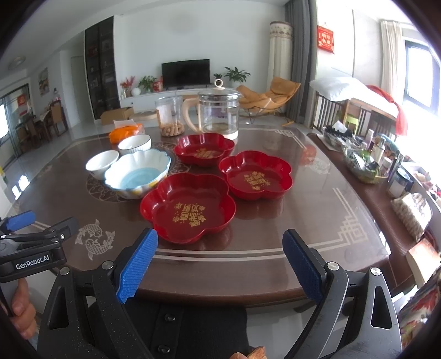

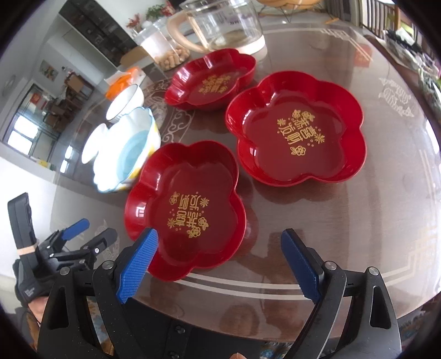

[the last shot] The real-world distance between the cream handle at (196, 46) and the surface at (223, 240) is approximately 0.435 metres.
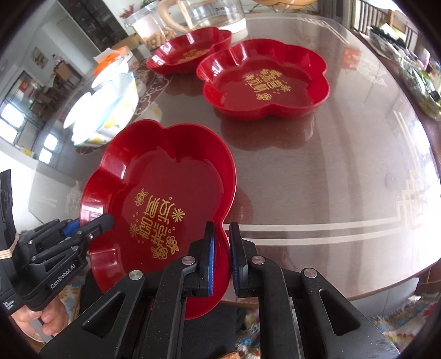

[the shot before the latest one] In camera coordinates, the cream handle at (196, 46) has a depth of 0.327 metres.
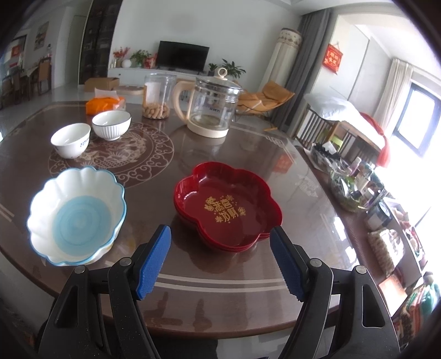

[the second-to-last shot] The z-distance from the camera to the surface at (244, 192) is 0.168 metres.
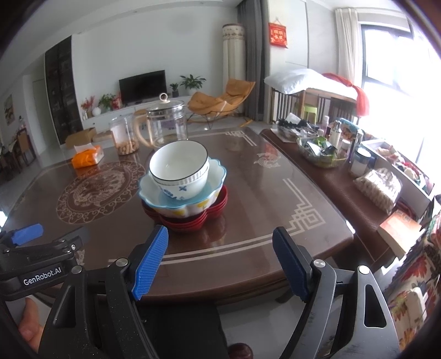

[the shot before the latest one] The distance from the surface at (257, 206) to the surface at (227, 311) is 0.195 metres.
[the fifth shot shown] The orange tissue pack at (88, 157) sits 0.561 metres from the camera.
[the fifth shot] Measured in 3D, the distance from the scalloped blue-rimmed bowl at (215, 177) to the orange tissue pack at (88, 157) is 0.597 metres.
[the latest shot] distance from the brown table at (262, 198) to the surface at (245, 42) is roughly 2.863 metres
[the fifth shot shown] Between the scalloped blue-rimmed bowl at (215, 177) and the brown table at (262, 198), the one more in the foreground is the scalloped blue-rimmed bowl.
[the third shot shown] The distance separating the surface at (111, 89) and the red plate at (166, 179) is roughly 0.304 metres.
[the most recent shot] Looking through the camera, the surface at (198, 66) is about 2.451 metres away.
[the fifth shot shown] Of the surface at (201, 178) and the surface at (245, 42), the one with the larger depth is the surface at (245, 42).
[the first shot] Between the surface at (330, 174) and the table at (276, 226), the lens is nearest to the table at (276, 226).
